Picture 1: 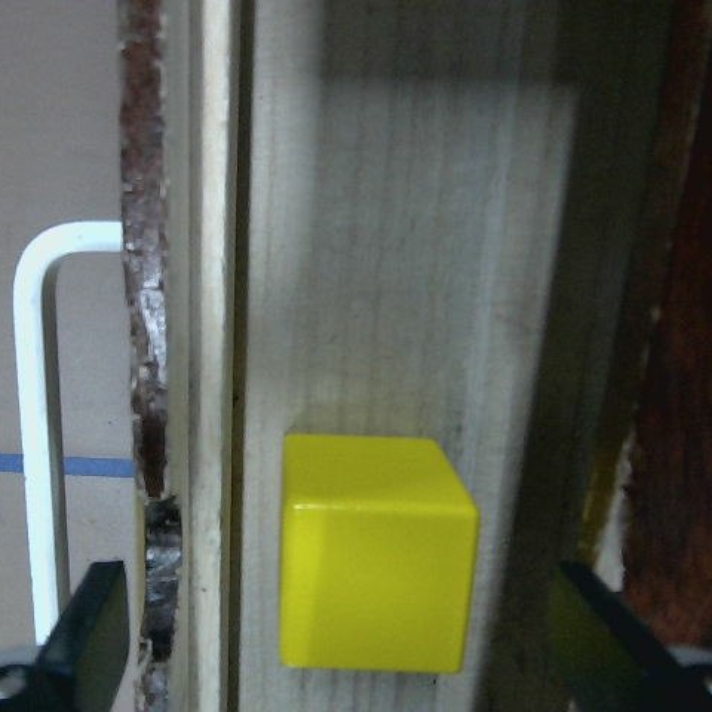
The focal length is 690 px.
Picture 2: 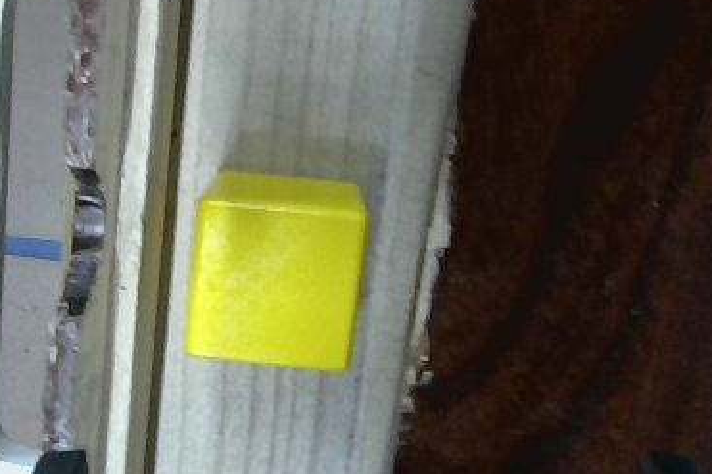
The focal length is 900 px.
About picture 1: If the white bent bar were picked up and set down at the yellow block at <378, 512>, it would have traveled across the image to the right.
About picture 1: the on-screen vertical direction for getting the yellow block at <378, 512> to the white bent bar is up
